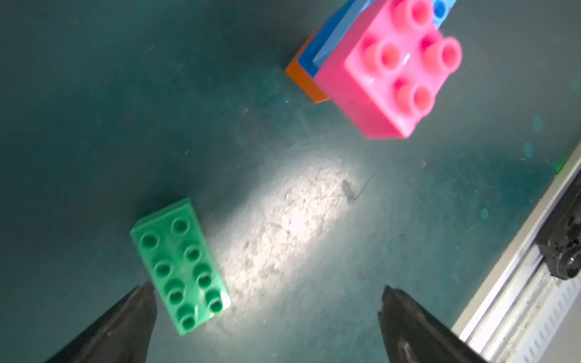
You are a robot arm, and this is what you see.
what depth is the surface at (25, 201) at about 10.8 cm
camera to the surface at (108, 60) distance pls about 11.5 cm
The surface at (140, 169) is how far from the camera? about 12.8 cm
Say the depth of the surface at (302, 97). about 16.1 cm
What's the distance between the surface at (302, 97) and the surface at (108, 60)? about 11.4 cm
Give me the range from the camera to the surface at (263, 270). about 16.5 cm
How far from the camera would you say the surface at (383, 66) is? about 7.0 cm
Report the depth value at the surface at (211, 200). about 14.5 cm
